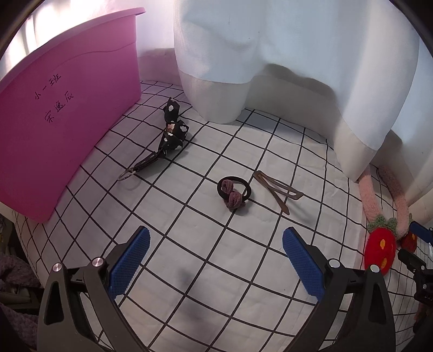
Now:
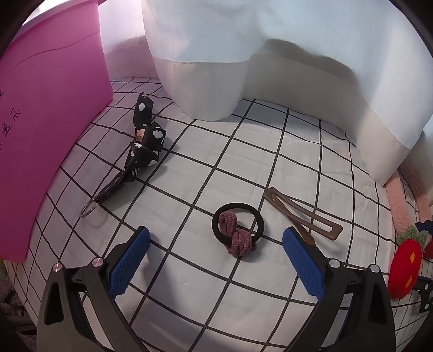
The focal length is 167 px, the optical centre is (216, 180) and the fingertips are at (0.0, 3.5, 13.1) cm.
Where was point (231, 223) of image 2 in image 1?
[229, 187]
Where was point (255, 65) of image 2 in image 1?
[255, 84]
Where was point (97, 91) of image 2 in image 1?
[129, 90]
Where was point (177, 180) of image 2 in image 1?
[195, 160]
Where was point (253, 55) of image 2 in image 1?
[254, 76]
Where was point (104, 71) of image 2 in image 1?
[136, 75]
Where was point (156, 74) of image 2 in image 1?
[179, 82]
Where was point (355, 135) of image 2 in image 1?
[333, 141]
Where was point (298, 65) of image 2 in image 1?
[289, 85]
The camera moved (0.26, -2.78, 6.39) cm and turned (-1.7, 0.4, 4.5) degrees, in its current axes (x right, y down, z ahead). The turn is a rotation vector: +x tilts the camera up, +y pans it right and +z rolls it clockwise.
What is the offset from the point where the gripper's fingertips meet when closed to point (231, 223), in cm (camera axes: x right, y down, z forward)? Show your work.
Same point in image 1: (229, 187)
Lens distortion: small
With the camera's turn undone = (229, 187) rotated by (1.7, -0.4, -4.5) degrees = (228, 181)
Shift in y = 181 - 223 = -42 px
Pixels from centre = 181 - 180 = 1 px
Depth = (focal length × move down - pixels from centre × move ahead) / shift = (167 × (-2.78) - 1 × 6.39) / (-42) = (-464.26 - 6.39) / (-42) = -470.65 / (-42) = 11.2 cm
Right of the camera = (x - centre x) × depth / focal length = (231 - 216) × 11.2 / 167 = 1.0 cm
Down from the camera = (y - centre y) × depth / focal length = (223 - 180) × 11.2 / 167 = 2.9 cm
From the fingertips = (right, down, depth) - fingertips = (1.0, 2.9, 11.2) - (0.0, 3.5, 13.1) = (1.0, -0.6, -1.9) cm
Would the fingertips close on that exact spot? maybe
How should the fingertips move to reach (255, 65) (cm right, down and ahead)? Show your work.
Same point in image 1: (255, 84)
Lens distortion: too large to triangulate
Estimated depth ≈ 16.5 cm
Right of the camera ≈ 4.7 cm
Down from the camera ≈ -14.1 cm
From the fingertips = (right, down, depth) - fingertips = (4.7, -14.1, 16.5) - (0.0, 3.5, 13.1) = (4.7, -17.6, 3.4) cm
Would the fingertips close on that exact spot? no
